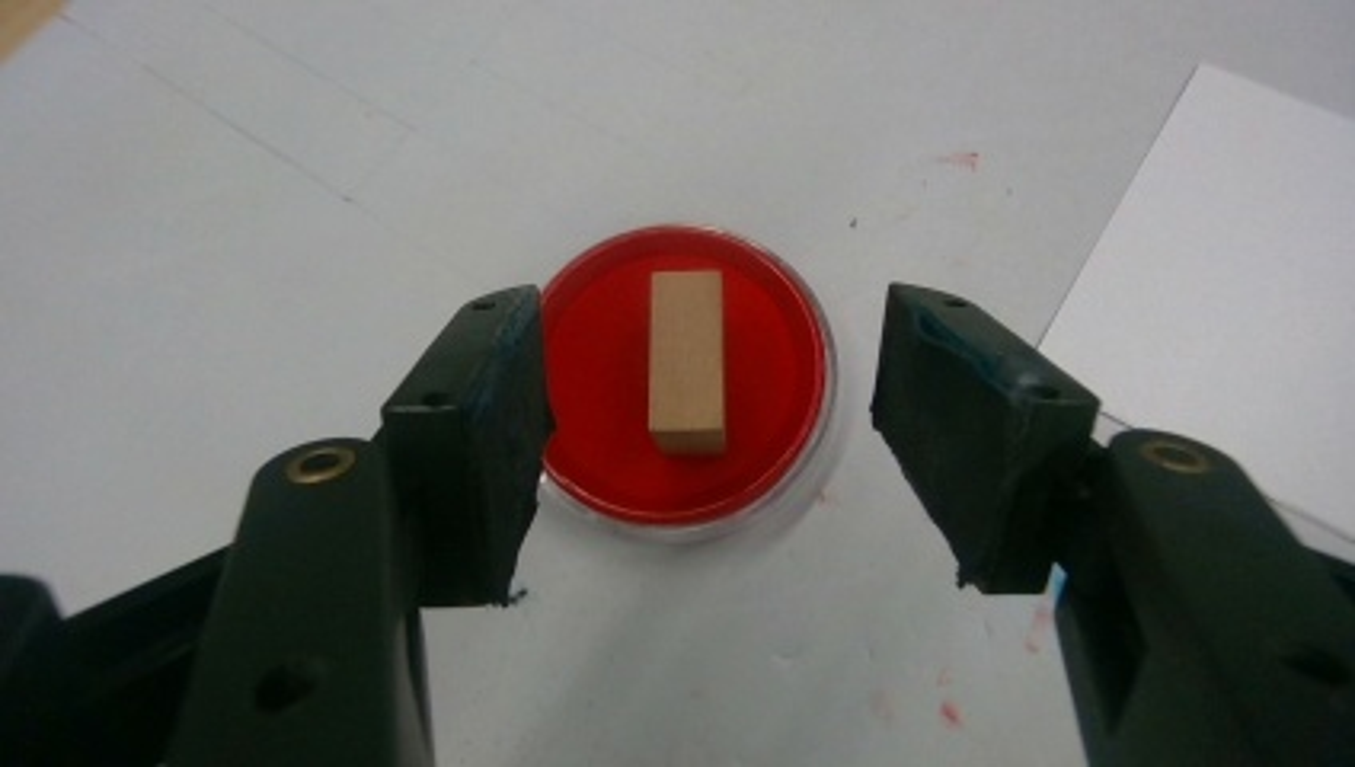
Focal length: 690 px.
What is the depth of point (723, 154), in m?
0.199
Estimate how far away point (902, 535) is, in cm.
16.1
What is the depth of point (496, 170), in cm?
20.6
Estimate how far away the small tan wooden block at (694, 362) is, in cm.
14.2
